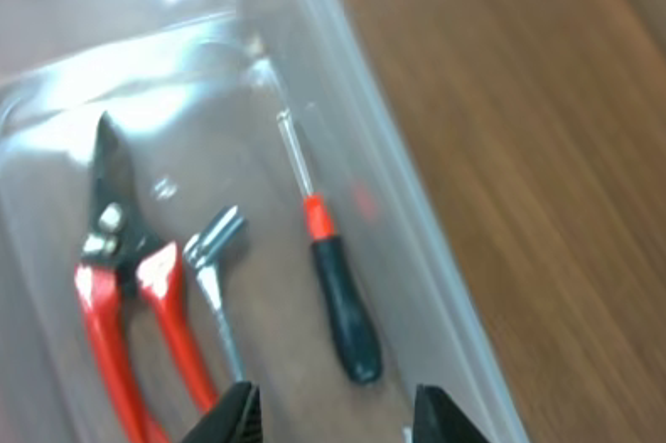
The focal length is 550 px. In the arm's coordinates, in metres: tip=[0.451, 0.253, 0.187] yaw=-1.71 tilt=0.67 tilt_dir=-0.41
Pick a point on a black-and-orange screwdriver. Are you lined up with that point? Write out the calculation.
Black-and-orange screwdriver: at (353, 329)
Where the gripper would land if lowered straight down: (261, 355)
Error right in the picture ~ 0.044 m
Error up in the picture ~ 0.013 m
Picture right, in the arm's axes = (cos(yaw), sin(yaw)) = (cos(-1.71), sin(-1.71)) = (-0.139, -0.990)
Picture up, in the arm's axes = (-sin(yaw), cos(yaw)) = (0.990, -0.139)
Move = error right * picture right + error up * picture up = 0.044 * (-0.139, -0.990) + 0.013 * (0.990, -0.139) = (0.007, -0.045) m
Goal = tip + move = (0.451, 0.253) + (0.007, -0.045) = (0.458, 0.208) m
Length of the move = sqrt(0.007**2 + (-0.045)**2) = 0.046 m
Lined up (within 0.02 m)? 0.046 >= 0.02, so no
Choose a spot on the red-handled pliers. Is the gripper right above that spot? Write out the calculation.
Red-handled pliers: at (132, 265)
Where the gripper would land if lowered straight down: (261, 355)
Error right in the picture ~ -0.067 m
Error up in the picture ~ 0.043 m
Picture right, in the arm's axes = (cos(yaw), sin(yaw)) = (cos(-1.71), sin(-1.71)) = (-0.139, -0.990)
Picture up, in the arm's axes = (-sin(yaw), cos(yaw)) = (0.990, -0.139)
Move = error right * picture right + error up * picture up = -0.067 * (-0.139, -0.990) + 0.043 * (0.990, -0.139) = (0.052, 0.060) m
Goal = tip + move = (0.451, 0.253) + (0.052, 0.060) = (0.503, 0.313) m
Length of the move = sqrt(0.052**2 + 0.060**2) = 0.079 m
Lined up (within 0.02 m)? 0.079 >= 0.02, so no
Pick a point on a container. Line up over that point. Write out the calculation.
Container: at (4, 24)
Where the gripper would land if lowered straight down: (261, 355)
Error right in the picture ~ -0.145 m
Error up in the picture ~ 0.173 m
Picture right, in the arm's axes = (cos(yaw), sin(yaw)) = (cos(-1.71), sin(-1.71)) = (-0.139, -0.990)
Picture up, in the arm's axes = (-sin(yaw), cos(yaw)) = (0.990, -0.139)
Move = error right * picture right + error up * picture up = -0.145 * (-0.139, -0.990) + 0.173 * (0.990, -0.139) = (0.191, 0.120) m
Goal = tip + move = (0.451, 0.253) + (0.191, 0.120) = (0.642, 0.373) m
Length of the move = sqrt(0.191**2 + 0.120**2) = 0.226 m
Already lined up (within 0.02 m)? 0.226 >= 0.02, so no
